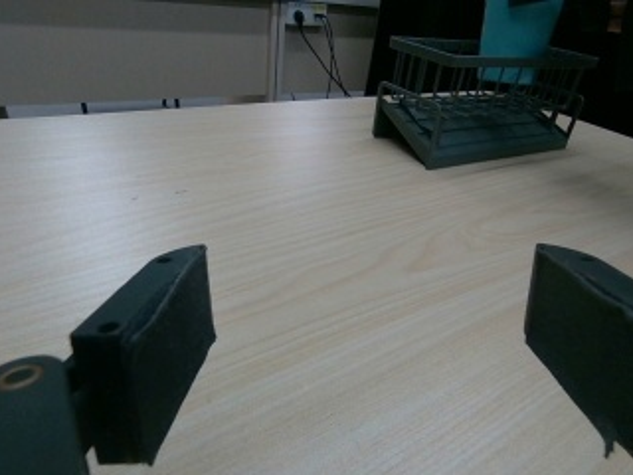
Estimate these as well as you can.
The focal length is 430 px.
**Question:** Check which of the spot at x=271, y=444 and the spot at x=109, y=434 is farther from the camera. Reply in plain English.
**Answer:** Farther: the spot at x=271, y=444

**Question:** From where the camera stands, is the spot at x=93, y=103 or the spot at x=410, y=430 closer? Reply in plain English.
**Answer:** Pretty sure it's the spot at x=410, y=430.

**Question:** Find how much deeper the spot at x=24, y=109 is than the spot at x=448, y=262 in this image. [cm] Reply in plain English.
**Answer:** 111.7 cm farther.

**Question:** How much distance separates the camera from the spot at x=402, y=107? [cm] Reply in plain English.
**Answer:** The depth is 45.6 cm.

